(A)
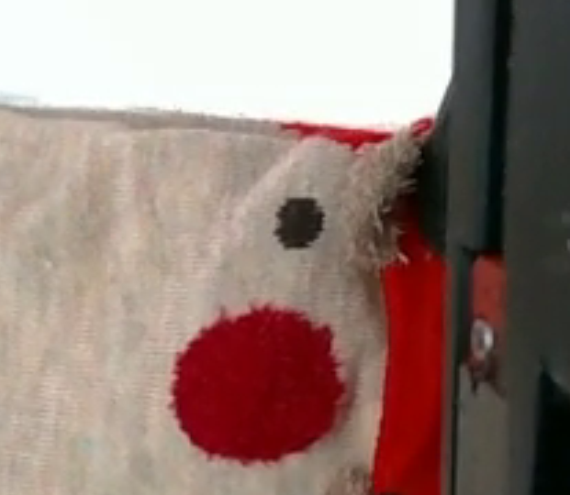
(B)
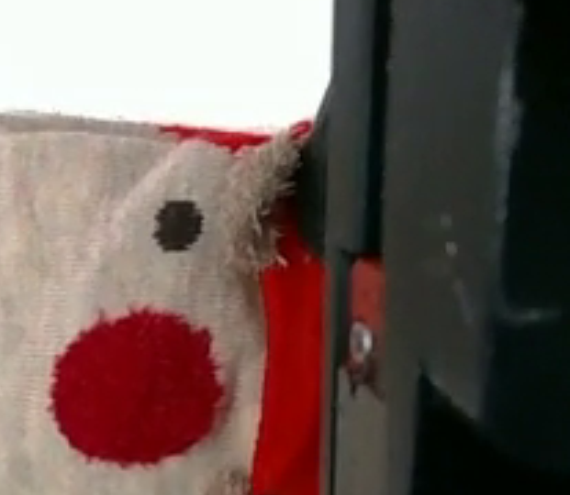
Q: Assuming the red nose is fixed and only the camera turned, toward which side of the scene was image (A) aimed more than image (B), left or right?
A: Left.
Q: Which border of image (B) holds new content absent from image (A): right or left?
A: Right.
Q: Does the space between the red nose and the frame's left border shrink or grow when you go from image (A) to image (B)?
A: Shrink.
